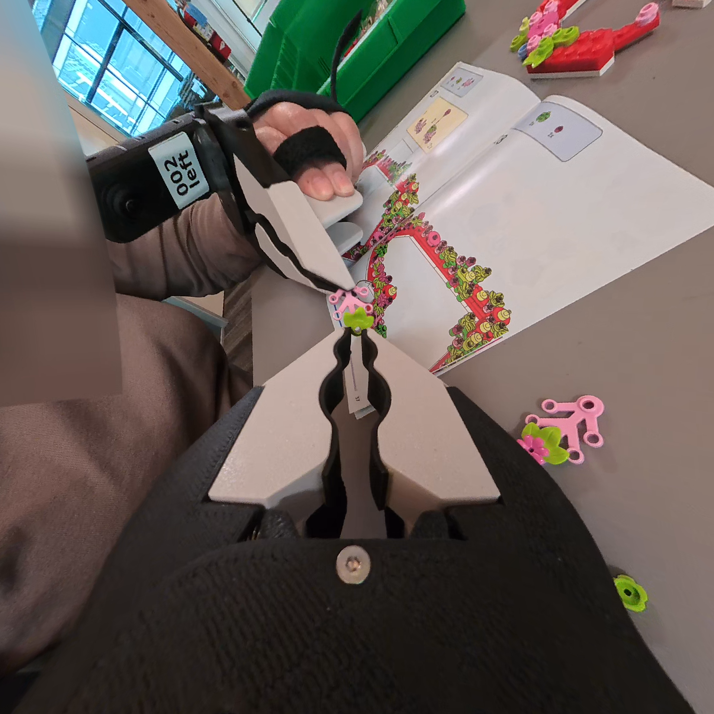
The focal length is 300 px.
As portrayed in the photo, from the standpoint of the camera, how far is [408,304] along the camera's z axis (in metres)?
0.177

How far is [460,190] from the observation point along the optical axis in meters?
0.178

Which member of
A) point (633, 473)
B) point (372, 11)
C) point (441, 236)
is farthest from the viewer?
point (372, 11)

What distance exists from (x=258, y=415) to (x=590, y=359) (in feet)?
0.388

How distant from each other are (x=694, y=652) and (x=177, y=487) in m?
0.131

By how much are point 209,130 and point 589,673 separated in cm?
24.7

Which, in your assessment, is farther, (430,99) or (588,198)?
(430,99)

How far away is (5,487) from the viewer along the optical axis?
7.66 inches

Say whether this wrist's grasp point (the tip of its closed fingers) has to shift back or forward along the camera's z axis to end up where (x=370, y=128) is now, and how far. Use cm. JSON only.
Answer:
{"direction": "forward", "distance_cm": 15.9}

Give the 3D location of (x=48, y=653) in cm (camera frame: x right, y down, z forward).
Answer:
(-20.2, 19.4, 19.6)

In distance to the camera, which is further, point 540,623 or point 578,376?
point 578,376

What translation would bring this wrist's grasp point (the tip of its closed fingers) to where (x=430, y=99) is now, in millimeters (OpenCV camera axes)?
(62, -204, 99)

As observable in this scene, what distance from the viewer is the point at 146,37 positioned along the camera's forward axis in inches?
146.35

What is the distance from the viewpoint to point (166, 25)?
1.969 meters

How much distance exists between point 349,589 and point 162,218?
0.249 m

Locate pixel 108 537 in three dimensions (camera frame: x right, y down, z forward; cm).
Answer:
(-17.5, 12.7, 21.0)

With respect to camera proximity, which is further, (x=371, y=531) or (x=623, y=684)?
(x=371, y=531)

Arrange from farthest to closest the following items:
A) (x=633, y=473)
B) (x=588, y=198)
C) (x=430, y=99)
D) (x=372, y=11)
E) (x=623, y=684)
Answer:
(x=372, y=11), (x=430, y=99), (x=588, y=198), (x=633, y=473), (x=623, y=684)

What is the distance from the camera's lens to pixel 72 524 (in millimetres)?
201

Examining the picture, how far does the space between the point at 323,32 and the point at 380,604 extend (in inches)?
26.78

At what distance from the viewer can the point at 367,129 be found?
31.7cm

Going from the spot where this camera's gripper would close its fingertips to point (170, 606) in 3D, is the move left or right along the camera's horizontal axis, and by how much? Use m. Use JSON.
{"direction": "left", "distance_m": 0.028}

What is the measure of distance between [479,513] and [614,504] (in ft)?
0.210

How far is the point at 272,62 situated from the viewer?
0.389 metres

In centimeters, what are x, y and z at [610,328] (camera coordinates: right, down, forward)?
(9.3, -1.0, 11.0)

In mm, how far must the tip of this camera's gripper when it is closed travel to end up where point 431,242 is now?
75

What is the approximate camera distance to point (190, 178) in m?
0.213
